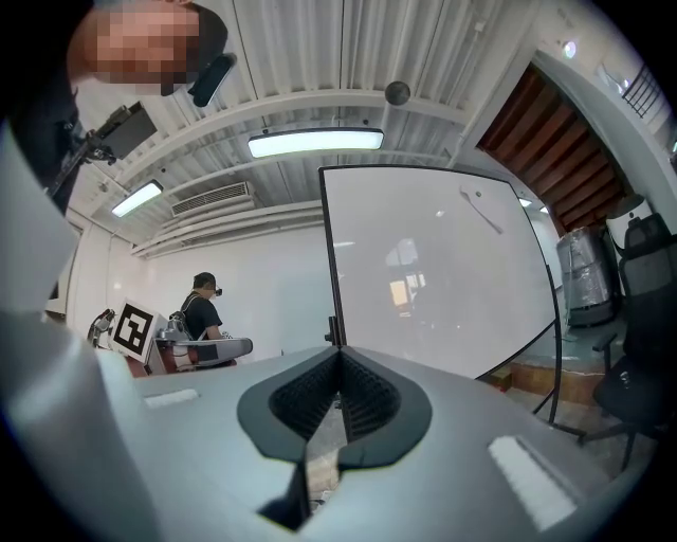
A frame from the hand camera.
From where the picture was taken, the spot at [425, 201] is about 0.576 m away.
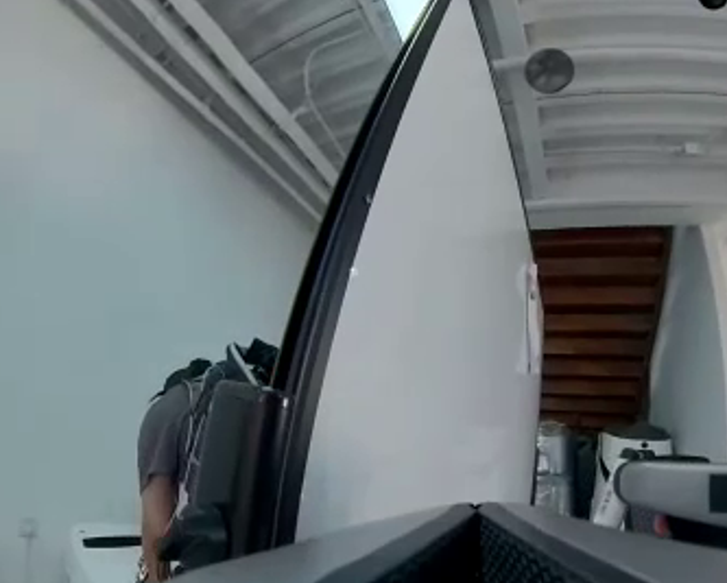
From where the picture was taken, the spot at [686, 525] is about 0.082 m away.
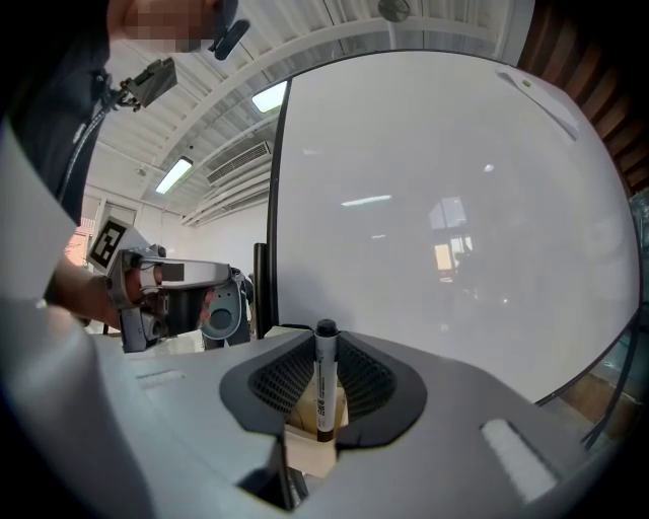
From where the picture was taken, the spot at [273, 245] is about 0.237 m away.
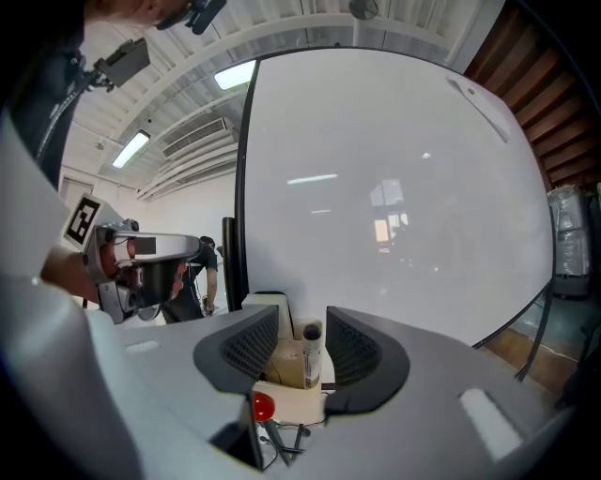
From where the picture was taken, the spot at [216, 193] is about 2.583 m away.
